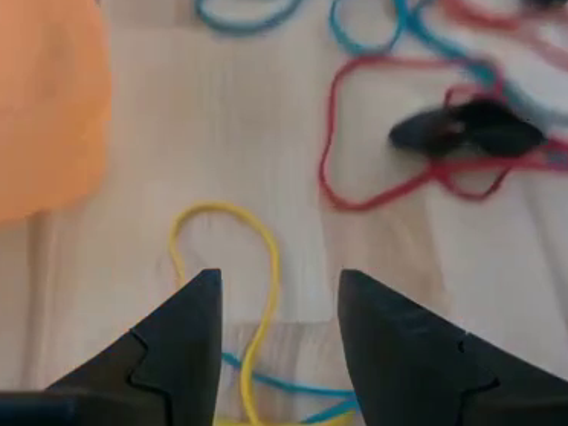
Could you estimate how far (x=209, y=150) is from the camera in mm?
189

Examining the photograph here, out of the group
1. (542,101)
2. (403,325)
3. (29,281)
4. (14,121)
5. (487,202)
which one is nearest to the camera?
(403,325)

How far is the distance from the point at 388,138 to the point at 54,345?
0.485 feet

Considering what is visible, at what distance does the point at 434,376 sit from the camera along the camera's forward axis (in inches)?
2.67

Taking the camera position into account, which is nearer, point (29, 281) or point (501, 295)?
point (29, 281)

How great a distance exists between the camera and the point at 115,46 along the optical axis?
199mm

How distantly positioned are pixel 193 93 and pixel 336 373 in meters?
0.119

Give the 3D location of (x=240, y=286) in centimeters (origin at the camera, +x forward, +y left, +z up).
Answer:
(17.0, 1.5, -2.5)

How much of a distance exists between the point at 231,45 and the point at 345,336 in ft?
0.495

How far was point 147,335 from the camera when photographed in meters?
0.072

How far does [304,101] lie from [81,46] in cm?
9.5

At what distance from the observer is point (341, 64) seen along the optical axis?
0.719 ft

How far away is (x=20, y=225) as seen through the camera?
16.2cm

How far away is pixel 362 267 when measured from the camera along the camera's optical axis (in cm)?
18.3

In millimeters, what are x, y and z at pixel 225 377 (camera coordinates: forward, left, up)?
(157, 19, -52)

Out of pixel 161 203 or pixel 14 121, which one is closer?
pixel 14 121

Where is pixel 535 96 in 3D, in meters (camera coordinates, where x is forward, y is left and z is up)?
(0.235, -0.114, 0.053)

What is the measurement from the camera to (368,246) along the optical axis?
18.6cm

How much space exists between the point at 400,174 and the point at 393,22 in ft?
0.271

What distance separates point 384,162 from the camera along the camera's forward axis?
203 mm

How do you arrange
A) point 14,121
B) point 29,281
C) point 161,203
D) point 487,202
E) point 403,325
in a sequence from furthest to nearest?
point 487,202 > point 161,203 > point 29,281 > point 14,121 > point 403,325

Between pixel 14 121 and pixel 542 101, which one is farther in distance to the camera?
pixel 542 101

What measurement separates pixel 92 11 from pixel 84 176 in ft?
0.279
